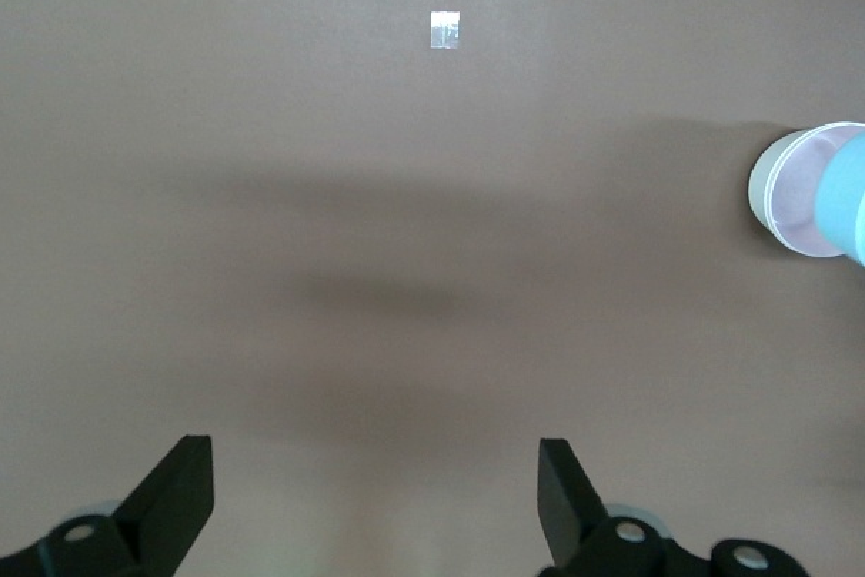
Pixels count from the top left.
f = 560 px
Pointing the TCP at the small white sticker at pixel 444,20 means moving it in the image up.
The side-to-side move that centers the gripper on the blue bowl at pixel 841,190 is 14 in to the right.
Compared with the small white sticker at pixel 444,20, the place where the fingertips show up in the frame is lower.
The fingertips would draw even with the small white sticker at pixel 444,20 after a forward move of 13 in.
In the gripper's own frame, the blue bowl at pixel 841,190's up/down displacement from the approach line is 3 in up.
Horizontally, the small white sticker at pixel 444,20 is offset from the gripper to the right.
